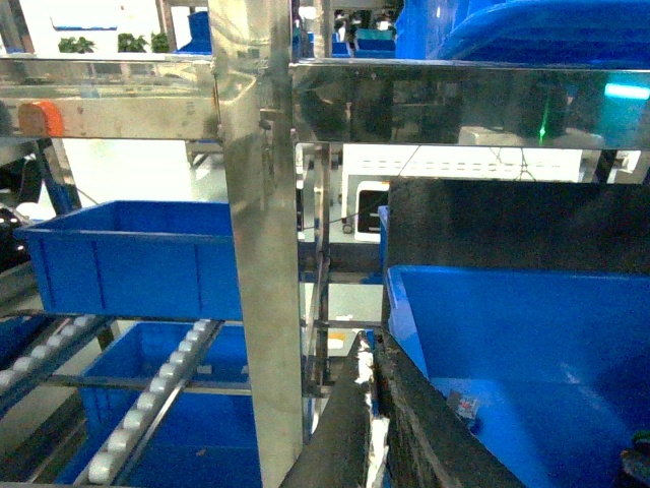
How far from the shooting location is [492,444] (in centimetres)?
47.7

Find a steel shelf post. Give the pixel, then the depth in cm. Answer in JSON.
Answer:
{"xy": [262, 254], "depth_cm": 22.6}

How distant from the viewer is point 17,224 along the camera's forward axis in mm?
1113

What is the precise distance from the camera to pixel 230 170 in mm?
203

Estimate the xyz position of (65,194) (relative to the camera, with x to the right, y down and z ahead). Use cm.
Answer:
(-64.2, -13.8, 97.7)

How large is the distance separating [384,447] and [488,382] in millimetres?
549

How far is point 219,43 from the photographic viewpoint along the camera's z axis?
175 millimetres

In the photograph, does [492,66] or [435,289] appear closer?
[492,66]

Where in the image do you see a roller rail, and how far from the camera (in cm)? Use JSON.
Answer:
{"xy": [152, 402], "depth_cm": 55.8}

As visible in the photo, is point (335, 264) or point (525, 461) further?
point (335, 264)

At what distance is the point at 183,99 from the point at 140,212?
36.91 inches

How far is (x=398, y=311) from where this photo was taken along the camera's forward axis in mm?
431

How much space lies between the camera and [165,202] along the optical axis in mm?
1025

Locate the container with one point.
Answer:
[131, 254]

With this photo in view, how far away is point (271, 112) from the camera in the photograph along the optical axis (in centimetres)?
18.9

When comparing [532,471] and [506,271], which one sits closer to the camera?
[532,471]

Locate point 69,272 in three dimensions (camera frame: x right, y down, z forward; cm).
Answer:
(-49.0, 3.9, 75.8)

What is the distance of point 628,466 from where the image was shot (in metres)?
0.41

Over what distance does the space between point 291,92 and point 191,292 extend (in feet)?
2.10

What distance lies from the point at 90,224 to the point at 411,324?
0.83 meters
